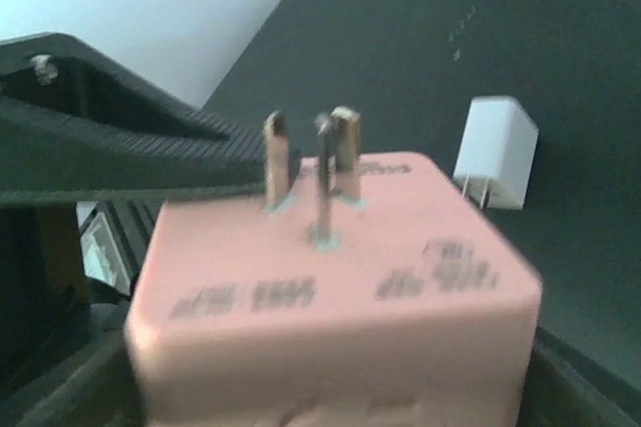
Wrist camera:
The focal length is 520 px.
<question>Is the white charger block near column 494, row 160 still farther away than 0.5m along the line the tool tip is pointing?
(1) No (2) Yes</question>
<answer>1</answer>
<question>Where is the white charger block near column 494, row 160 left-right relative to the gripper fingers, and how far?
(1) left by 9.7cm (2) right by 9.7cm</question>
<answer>2</answer>
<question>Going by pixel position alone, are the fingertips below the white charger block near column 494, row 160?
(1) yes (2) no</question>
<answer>1</answer>
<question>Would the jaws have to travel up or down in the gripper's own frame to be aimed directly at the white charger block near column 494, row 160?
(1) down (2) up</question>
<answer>1</answer>
